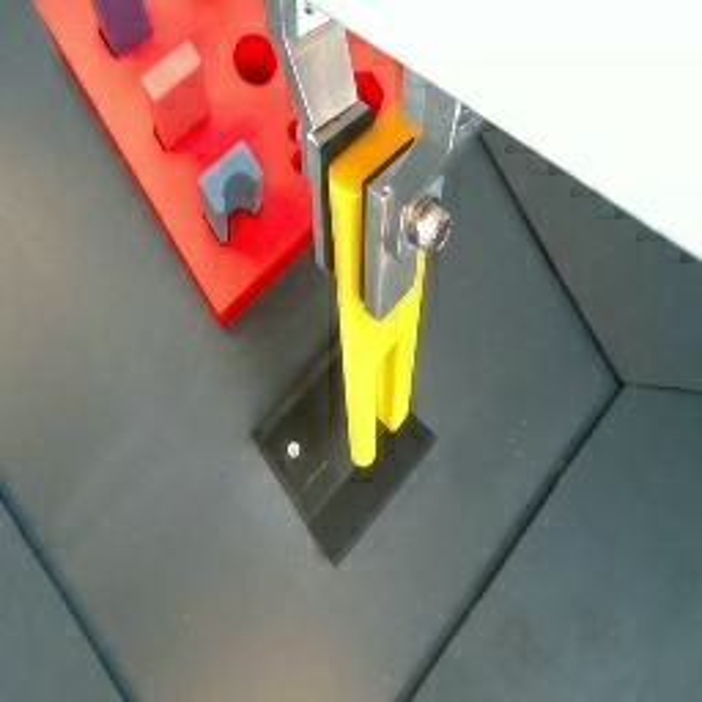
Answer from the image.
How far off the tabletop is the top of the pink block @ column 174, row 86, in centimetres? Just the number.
10.1
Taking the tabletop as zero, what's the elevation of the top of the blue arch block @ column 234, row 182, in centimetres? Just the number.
10.0
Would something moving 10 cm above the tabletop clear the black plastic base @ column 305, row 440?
yes
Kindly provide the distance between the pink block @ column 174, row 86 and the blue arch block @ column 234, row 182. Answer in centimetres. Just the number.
6.1
